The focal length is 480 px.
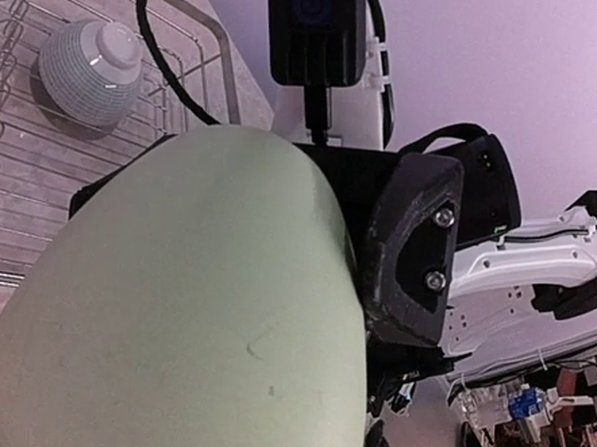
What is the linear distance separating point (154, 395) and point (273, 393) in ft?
0.062

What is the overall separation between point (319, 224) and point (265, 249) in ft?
0.065

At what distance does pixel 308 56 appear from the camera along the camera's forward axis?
16.8cm

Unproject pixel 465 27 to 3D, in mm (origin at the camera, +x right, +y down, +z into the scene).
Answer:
(258, -306, 671)

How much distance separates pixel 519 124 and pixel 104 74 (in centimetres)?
61.1

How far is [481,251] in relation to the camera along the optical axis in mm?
335

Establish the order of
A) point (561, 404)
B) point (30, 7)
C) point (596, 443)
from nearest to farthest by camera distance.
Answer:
point (30, 7) → point (561, 404) → point (596, 443)

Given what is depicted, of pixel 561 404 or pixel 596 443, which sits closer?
pixel 561 404

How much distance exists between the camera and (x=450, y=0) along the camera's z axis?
662mm

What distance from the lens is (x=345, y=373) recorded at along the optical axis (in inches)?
3.40

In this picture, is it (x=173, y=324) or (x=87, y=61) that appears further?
(x=87, y=61)

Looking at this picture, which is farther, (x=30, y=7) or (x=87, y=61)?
(x=30, y=7)

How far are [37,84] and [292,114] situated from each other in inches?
13.07

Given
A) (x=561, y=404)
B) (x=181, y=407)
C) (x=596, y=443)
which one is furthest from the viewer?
(x=596, y=443)

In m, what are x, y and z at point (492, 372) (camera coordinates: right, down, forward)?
(0.399, 0.310, 0.903)

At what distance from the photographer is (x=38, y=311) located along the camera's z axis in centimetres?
7.9

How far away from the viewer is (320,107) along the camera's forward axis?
183 mm

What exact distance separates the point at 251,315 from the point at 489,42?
2.368 ft

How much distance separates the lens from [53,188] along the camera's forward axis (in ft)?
1.245

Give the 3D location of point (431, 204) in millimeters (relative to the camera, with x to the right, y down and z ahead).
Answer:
(38, -5, 134)

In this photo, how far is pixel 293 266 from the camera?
0.095m

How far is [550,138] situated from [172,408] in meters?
0.767

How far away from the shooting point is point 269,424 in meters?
0.069
